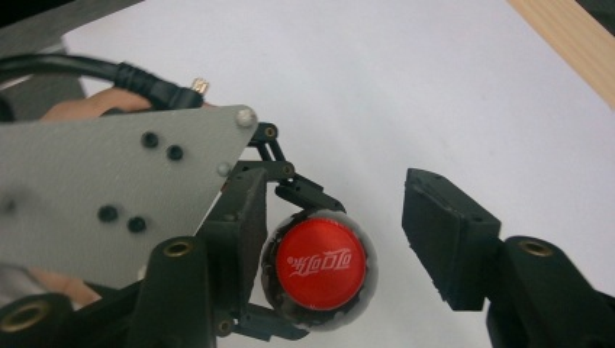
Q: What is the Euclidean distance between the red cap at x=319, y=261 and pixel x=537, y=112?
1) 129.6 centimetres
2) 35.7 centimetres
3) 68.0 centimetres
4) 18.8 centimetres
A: 2
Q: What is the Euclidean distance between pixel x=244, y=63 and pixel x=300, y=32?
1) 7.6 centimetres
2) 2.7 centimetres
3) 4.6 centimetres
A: 1
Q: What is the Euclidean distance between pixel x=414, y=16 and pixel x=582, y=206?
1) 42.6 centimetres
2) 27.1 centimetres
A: 2
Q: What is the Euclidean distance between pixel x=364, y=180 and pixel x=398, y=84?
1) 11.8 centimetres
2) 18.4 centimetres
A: 1
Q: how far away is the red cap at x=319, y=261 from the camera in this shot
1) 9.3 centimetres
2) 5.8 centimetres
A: 1
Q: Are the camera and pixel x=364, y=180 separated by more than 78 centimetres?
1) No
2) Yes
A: 1
